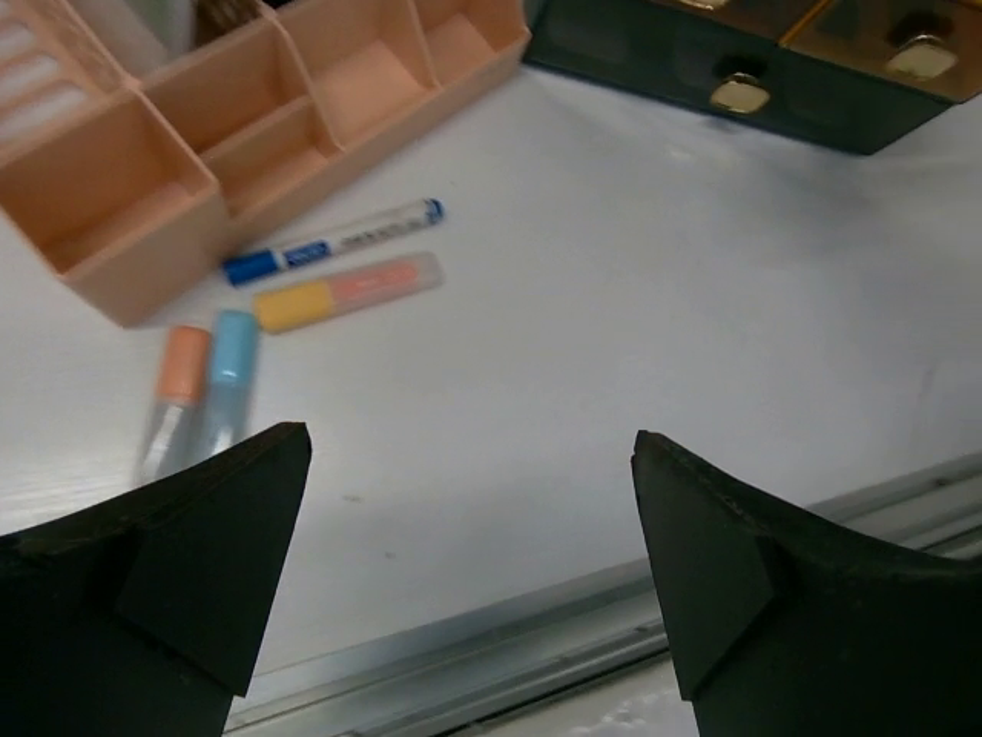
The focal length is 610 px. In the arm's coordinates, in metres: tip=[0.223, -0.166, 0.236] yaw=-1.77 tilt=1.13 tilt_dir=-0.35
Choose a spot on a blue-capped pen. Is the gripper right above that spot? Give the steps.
Blue-capped pen: at (230, 369)
Going straight down, the gripper lands at: (365, 481)
Error right in the picture ≈ -0.081 m
Error up in the picture ≈ 0.061 m
Picture right, in the arm's axes = (cos(yaw), sin(yaw)) = (cos(-1.77), sin(-1.77)) = (-0.198, -0.980)
Picture up, in the arm's axes = (-sin(yaw), cos(yaw)) = (0.980, -0.198)
Move = error right × picture right + error up × picture up = -0.081 × (-0.198, -0.980) + 0.061 × (0.980, -0.198) = (0.076, 0.067) m
New position = tip + move = (0.223, -0.166) + (0.076, 0.067) = (0.299, -0.099) m
Length of the move = √(0.076² + 0.067²) = 0.101 m
Lined up (within 0.02 m)? 0.101 ≥ 0.02, so no
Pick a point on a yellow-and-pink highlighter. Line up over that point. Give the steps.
Yellow-and-pink highlighter: at (346, 292)
Going straight down, the gripper lands at: (365, 481)
Error right in the picture ≈ -0.020 m
Error up in the picture ≈ 0.113 m
Picture right, in the arm's axes = (cos(yaw), sin(yaw)) = (cos(-1.77), sin(-1.77)) = (-0.198, -0.980)
Picture up, in the arm's axes = (-sin(yaw), cos(yaw)) = (0.980, -0.198)
Move = error right × picture right + error up × picture up = -0.020 × (-0.198, -0.980) + 0.113 × (0.980, -0.198) = (0.115, -0.003) m
New position = tip + move = (0.223, -0.166) + (0.115, -0.003) = (0.338, -0.169) m
Length of the move = √(0.115² + (-0.003)²) = 0.115 m
Already lined up (within 0.02 m)? 0.115 ≥ 0.02, so no
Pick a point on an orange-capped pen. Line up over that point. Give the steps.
Orange-capped pen: at (183, 384)
Going straight down, the gripper lands at: (365, 481)
Error right in the picture ≈ -0.105 m
Error up in the picture ≈ 0.050 m
Picture right, in the arm's axes = (cos(yaw), sin(yaw)) = (cos(-1.77), sin(-1.77)) = (-0.198, -0.980)
Picture up, in the arm's axes = (-sin(yaw), cos(yaw)) = (0.980, -0.198)
Move = error right × picture right + error up × picture up = -0.105 × (-0.198, -0.980) + 0.050 × (0.980, -0.198) = (0.070, 0.093) m
New position = tip + move = (0.223, -0.166) + (0.070, 0.093) = (0.293, -0.073) m
Length of the move = √(0.070² + 0.093²) = 0.116 m
Already lined up (within 0.02 m)? 0.116 ≥ 0.02, so no
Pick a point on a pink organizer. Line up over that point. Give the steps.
Pink organizer: at (92, 200)
Going straight down, the gripper lands at: (365, 481)
Error right in the picture ≈ -0.160 m
Error up in the picture ≈ 0.148 m
Picture right, in the arm's axes = (cos(yaw), sin(yaw)) = (cos(-1.77), sin(-1.77)) = (-0.198, -0.980)
Picture up, in the arm's axes = (-sin(yaw), cos(yaw)) = (0.980, -0.198)
Move = error right × picture right + error up × picture up = -0.160 × (-0.198, -0.980) + 0.148 × (0.980, -0.198) = (0.177, 0.127) m
New position = tip + move = (0.223, -0.166) + (0.177, 0.127) = (0.400, -0.039) m
Length of the move = √(0.177² + 0.127²) = 0.218 m
Already lined up (within 0.02 m)? 0.218 ≥ 0.02, so no
